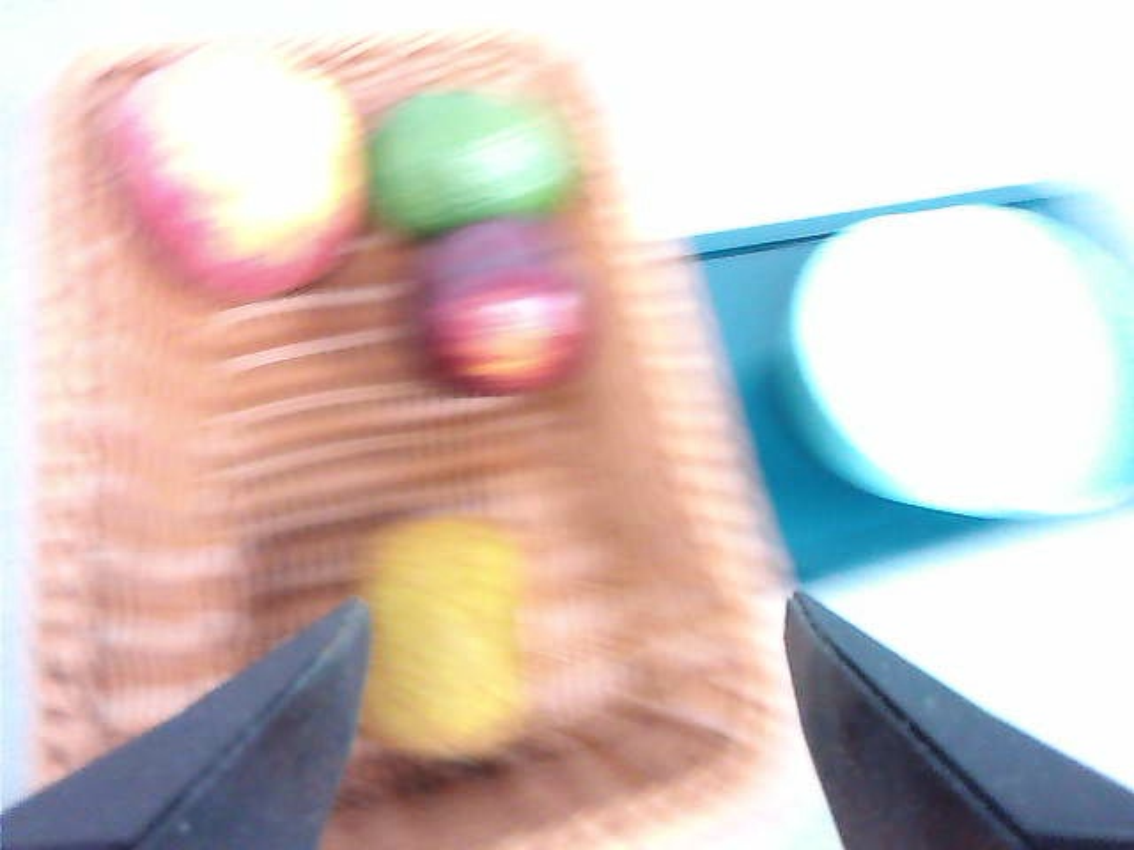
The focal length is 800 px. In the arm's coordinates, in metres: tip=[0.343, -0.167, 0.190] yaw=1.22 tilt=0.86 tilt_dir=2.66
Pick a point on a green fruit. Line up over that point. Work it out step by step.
Green fruit: at (470, 163)
Going straight down, the gripper lands at: (514, 745)
Error right in the image ≈ -0.026 m
Error up in the image ≈ 0.179 m
Image right, in the arm's axes = (cos(yaw), sin(yaw)) = (cos(1.22), sin(1.22)) = (0.344, 0.939)
Image up, in the arm's axes = (-sin(yaw), cos(yaw)) = (-0.939, 0.344)
Move = error right · image right + error up · image up = -0.026 · (0.344, 0.939) + 0.179 · (-0.939, 0.344) = (-0.177, 0.037) m
New position = tip + move = (0.343, -0.167) + (-0.177, 0.037) = (0.166, -0.130) m
Length of the move = √((-0.177)² + 0.037²) = 0.181 m
Lined up already (within 0.02 m)? 0.181 ≥ 0.02, so no
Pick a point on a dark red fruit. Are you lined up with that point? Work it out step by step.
Dark red fruit: at (505, 307)
Going straight down, the gripper lands at: (514, 745)
Error right in the image ≈ -0.012 m
Error up in the image ≈ 0.122 m
Image right, in the arm's axes = (cos(yaw), sin(yaw)) = (cos(1.22), sin(1.22)) = (0.344, 0.939)
Image up, in the arm's axes = (-sin(yaw), cos(yaw)) = (-0.939, 0.344)
Move = error right · image right + error up · image up = -0.012 · (0.344, 0.939) + 0.122 · (-0.939, 0.344) = (-0.119, 0.031) m
New position = tip + move = (0.343, -0.167) + (-0.119, 0.031) = (0.224, -0.136) m
Length of the move = √((-0.119)² + 0.031²) = 0.123 m
Lined up (within 0.02 m)? 0.123 ≥ 0.02, so no
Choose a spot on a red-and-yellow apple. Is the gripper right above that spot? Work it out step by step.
Red-and-yellow apple: at (240, 169)
Going straight down, the gripper lands at: (514, 745)
Error right in the image ≈ -0.095 m
Error up in the image ≈ 0.155 m
Image right, in the arm's axes = (cos(yaw), sin(yaw)) = (cos(1.22), sin(1.22)) = (0.344, 0.939)
Image up, in the arm's axes = (-sin(yaw), cos(yaw)) = (-0.939, 0.344)
Move = error right · image right + error up · image up = -0.095 · (0.344, 0.939) + 0.155 · (-0.939, 0.344) = (-0.178, -0.036) m
New position = tip + move = (0.343, -0.167) + (-0.178, -0.036) = (0.165, -0.203) m
Length of the move = √((-0.178)² + (-0.036)²) = 0.182 m
Lined up (within 0.02 m)? 0.182 ≥ 0.02, so no
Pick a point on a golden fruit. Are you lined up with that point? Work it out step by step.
Golden fruit: at (445, 634)
Going straight down, the gripper lands at: (514, 745)
Error right in the image ≈ -0.023 m
Error up in the image ≈ 0.023 m
Image right, in the arm's axes = (cos(yaw), sin(yaw)) = (cos(1.22), sin(1.22)) = (0.344, 0.939)
Image up, in the arm's axes = (-sin(yaw), cos(yaw)) = (-0.939, 0.344)
Move = error right · image right + error up · image up = -0.023 · (0.344, 0.939) + 0.023 · (-0.939, 0.344) = (-0.030, -0.014) m
New position = tip + move = (0.343, -0.167) + (-0.030, -0.014) = (0.313, -0.181) m
Length of the move = √((-0.030)² + (-0.014)²) = 0.033 m
Lined up (within 0.02 m)? 0.033 ≥ 0.02, so no
